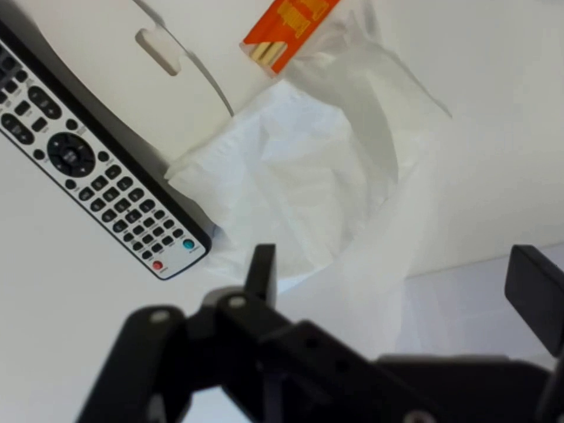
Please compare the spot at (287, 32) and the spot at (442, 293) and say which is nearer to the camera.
spot at (287, 32)
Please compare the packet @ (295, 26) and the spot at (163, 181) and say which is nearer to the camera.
packet @ (295, 26)
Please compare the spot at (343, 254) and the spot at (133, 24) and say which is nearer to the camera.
spot at (133, 24)
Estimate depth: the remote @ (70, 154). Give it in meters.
0.281
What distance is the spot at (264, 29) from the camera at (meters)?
0.251
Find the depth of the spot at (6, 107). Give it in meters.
0.273
